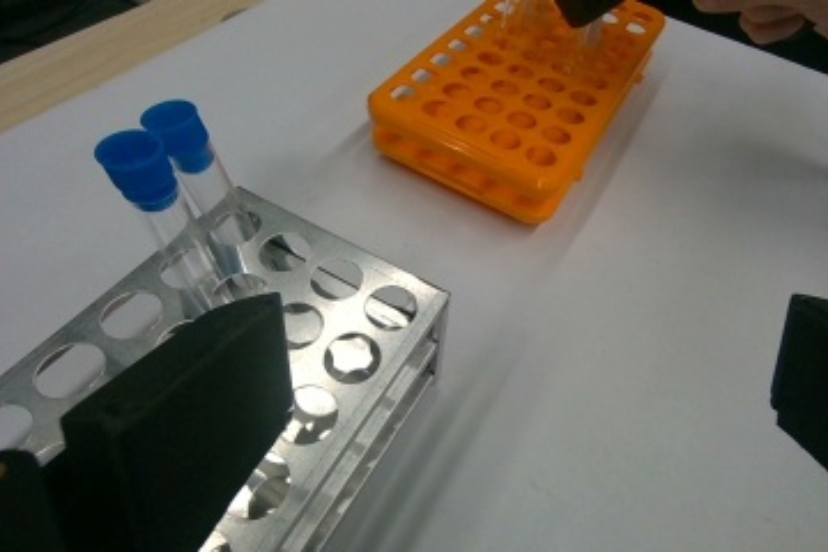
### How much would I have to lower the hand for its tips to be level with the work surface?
137 millimeters

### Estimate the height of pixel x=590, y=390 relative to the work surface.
0 millimeters

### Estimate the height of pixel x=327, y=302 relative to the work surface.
76 millimeters

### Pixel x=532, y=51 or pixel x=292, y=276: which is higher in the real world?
pixel x=292, y=276

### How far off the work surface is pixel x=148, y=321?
71 millimeters

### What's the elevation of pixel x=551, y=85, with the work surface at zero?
43 millimeters

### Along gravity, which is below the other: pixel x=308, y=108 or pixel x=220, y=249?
pixel x=308, y=108

